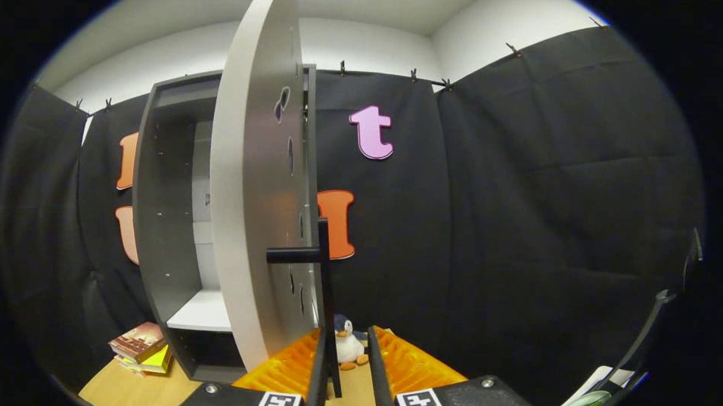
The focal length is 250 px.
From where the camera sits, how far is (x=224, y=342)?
541mm

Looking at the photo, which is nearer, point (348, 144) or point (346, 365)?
point (346, 365)

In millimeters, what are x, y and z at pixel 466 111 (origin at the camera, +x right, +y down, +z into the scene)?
(470, -481, 978)

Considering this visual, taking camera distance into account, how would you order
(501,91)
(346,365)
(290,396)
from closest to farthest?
(290,396) → (346,365) → (501,91)

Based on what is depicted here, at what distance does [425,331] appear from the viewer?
0.916 m

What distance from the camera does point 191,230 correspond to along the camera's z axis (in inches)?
23.60

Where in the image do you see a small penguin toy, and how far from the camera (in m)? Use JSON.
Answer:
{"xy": [348, 344], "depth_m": 0.583}

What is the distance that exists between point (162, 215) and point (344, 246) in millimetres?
627

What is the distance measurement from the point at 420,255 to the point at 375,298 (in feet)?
0.876

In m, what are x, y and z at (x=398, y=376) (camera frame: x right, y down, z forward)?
(0.017, 0.081, 0.077)

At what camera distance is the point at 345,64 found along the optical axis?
1165mm

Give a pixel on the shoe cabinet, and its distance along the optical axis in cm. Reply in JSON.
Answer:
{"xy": [176, 232], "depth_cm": 50.2}

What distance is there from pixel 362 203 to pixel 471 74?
86.4cm

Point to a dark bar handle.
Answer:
[326,300]

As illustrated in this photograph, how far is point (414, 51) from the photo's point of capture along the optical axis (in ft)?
4.413

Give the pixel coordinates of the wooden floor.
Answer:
(138,399)

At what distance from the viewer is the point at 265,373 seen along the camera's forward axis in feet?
0.252

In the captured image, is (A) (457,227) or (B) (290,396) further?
(A) (457,227)

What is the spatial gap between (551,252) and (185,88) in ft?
3.803

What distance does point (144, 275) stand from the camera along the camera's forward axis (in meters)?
0.319

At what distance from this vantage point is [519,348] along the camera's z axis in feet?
2.064

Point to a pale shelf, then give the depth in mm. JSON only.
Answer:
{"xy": [202, 311], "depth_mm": 432}
